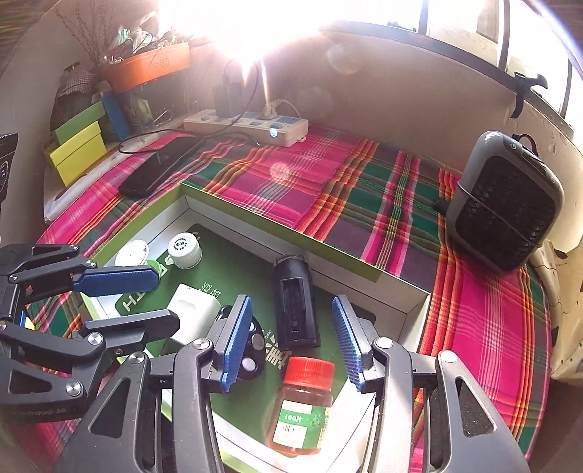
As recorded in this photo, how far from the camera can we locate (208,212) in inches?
8.32

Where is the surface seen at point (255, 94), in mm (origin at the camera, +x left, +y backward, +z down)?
(64, -343, -274)

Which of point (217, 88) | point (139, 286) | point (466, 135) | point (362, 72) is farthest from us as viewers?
point (217, 88)

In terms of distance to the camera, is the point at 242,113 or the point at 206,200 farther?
the point at 242,113

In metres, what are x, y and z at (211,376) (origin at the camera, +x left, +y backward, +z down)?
(0.027, -0.065, 0.046)

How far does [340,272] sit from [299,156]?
0.205 metres

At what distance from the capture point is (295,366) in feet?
0.356

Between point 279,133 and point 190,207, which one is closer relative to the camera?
point 190,207

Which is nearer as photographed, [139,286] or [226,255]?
[139,286]

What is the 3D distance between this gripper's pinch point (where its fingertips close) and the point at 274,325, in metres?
0.032

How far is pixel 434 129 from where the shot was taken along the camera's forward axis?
27.6cm

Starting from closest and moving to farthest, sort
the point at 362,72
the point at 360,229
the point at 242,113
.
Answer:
the point at 360,229, the point at 362,72, the point at 242,113

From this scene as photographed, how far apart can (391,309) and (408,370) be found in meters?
0.100

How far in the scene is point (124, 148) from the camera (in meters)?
0.389

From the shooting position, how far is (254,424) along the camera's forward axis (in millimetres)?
106

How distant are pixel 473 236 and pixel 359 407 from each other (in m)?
0.194

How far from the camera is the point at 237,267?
182 mm

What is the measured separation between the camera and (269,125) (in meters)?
0.325

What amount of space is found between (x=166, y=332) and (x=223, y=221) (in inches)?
4.90

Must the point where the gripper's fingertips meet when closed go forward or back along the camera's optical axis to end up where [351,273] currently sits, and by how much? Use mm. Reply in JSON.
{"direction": "forward", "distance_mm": 25}

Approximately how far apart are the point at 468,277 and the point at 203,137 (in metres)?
0.432

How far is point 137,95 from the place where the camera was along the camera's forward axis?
0.354 meters

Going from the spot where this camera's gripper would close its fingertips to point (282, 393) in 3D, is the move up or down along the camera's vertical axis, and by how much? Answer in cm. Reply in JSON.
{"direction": "down", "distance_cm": 4.2}

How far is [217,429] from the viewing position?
0.331 feet

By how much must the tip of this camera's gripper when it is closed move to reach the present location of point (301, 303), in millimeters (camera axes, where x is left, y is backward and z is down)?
(-6, -9, 1)

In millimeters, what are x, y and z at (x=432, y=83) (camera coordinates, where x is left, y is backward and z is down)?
(-219, -225, -247)

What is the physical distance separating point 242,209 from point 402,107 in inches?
12.37
